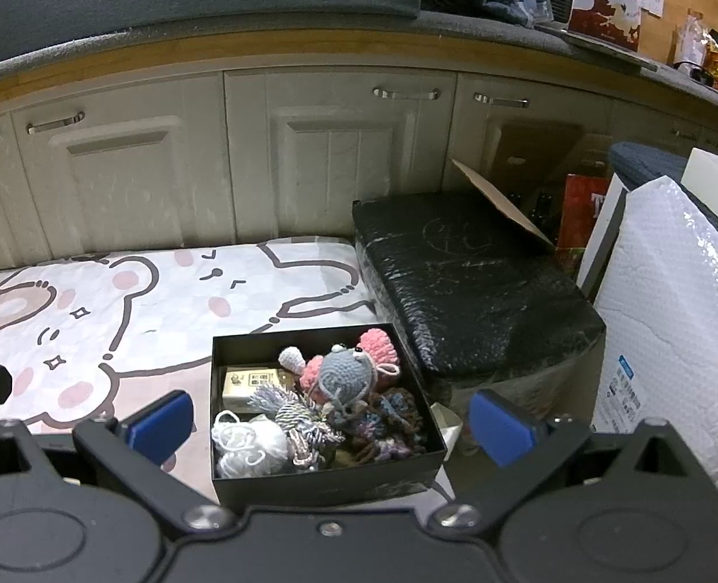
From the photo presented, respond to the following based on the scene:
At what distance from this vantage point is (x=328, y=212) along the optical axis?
27.44 inches

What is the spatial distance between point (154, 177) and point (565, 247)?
0.620m

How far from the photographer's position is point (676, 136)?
0.725 m

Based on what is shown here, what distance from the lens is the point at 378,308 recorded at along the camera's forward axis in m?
0.554

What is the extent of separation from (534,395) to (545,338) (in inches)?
3.34

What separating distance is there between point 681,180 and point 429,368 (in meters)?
0.395

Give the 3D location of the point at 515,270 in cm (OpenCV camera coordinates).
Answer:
(20.2, -2.6, 52.9)

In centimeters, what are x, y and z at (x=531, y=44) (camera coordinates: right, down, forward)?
(26.7, -37.2, 53.5)

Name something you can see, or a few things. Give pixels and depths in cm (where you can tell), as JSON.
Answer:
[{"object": "small tan box", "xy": [251, 383]}, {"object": "gray knitted doll", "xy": [346, 377], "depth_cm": 37.8}, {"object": "gray counter", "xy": [499, 29], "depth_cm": 52.0}, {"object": "striped tassel", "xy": [296, 412], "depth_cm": 37.2}]

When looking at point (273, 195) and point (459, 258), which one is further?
point (273, 195)

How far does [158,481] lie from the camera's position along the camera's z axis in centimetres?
6.0

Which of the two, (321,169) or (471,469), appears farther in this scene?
(321,169)

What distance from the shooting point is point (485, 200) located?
66.5cm

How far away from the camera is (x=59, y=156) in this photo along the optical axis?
519mm

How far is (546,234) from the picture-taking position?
2.335ft

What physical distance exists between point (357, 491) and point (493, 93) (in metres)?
0.597

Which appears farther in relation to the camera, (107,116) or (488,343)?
(107,116)

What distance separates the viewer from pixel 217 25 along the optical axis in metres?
0.442
